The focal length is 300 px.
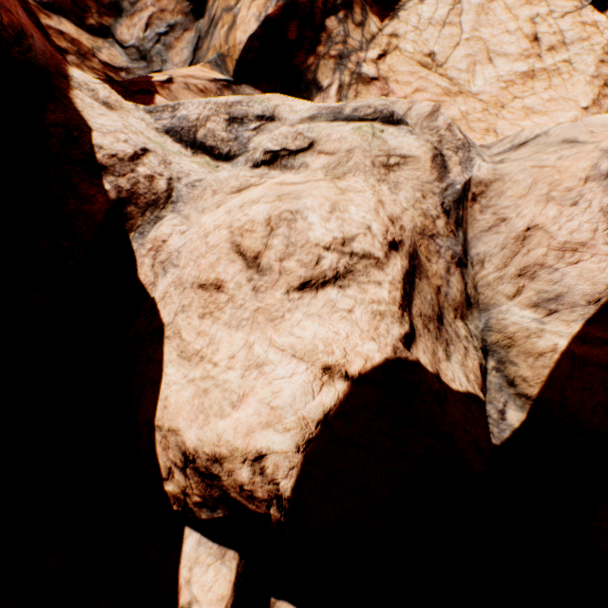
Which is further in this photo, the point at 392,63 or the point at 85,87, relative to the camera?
the point at 392,63

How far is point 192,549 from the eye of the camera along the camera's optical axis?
2811 millimetres

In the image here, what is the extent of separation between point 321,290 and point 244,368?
2.77ft

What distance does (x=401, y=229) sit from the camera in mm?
2787

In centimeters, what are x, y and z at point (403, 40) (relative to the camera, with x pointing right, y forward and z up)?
(403, 1235, 1071)

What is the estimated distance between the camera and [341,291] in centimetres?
230

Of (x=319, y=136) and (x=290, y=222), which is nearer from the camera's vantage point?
(x=290, y=222)

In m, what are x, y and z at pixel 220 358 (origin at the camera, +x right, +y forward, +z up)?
(-0.69, 2.52, -0.45)

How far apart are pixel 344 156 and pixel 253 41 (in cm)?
1078

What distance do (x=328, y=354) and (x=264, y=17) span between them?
13857mm

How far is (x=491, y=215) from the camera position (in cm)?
357

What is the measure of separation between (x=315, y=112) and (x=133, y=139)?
2.94 m

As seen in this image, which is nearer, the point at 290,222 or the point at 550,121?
the point at 290,222

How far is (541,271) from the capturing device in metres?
3.13

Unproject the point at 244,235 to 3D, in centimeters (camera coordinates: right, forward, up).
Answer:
(-54, 278, 63)

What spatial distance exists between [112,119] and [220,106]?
1840 mm

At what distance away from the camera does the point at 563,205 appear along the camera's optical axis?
120 inches

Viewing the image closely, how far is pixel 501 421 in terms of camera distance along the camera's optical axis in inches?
123

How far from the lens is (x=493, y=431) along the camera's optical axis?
3082 mm

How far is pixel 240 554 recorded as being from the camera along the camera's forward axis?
284 centimetres

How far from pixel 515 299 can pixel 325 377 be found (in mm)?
2504

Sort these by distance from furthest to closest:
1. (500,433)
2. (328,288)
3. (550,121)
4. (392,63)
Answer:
(392,63), (550,121), (500,433), (328,288)

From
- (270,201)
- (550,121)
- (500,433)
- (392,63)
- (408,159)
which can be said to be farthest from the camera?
(392,63)
